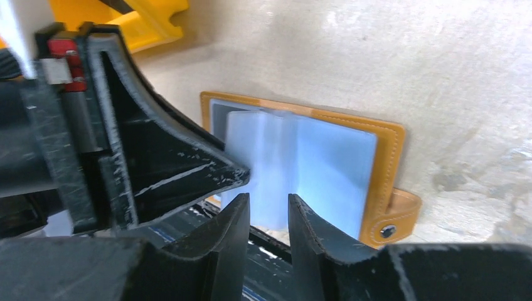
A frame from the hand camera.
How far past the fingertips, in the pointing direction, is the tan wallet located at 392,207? The tan wallet located at 392,207: 1.1 centimetres.
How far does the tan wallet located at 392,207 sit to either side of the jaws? It comes to 7.9 centimetres right.
